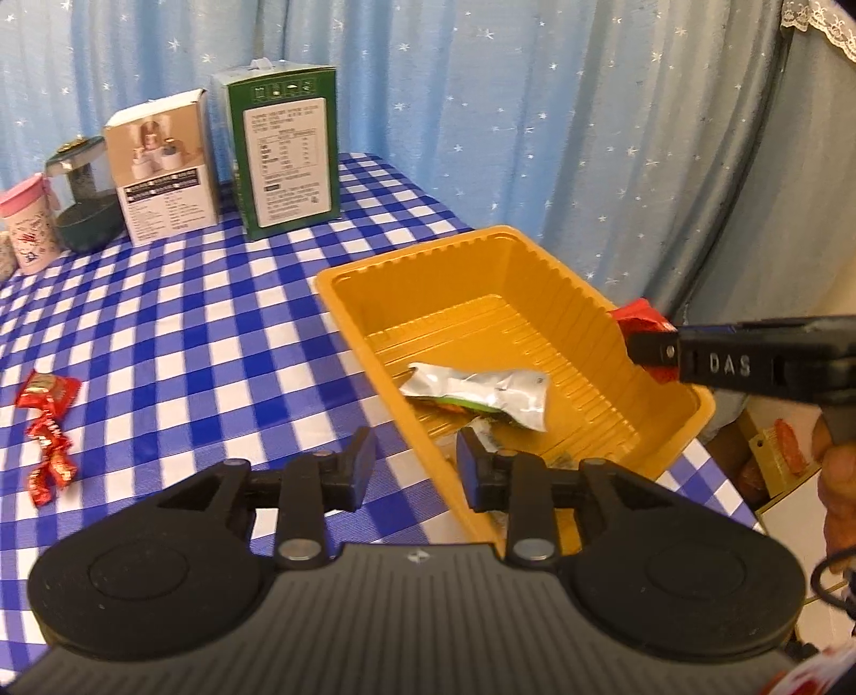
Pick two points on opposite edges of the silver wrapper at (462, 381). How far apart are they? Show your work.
Real span ≈ 10.8 cm
Edge pixels: (409, 367), (546, 403)
Apparent span = √((546 - 409)² + (403 - 367)²) = 142 px
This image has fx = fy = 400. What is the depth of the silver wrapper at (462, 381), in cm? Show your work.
Distance = focal length × real span / apparent span = 400 × 10.8 / 142 = 30.4 cm
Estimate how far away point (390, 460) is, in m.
0.272
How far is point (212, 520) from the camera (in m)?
0.062
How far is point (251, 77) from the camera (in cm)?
33.1
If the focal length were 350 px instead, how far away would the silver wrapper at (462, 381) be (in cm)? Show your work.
Distance = focal length × real span / apparent span = 350 × 10.8 / 142 = 26.6 cm
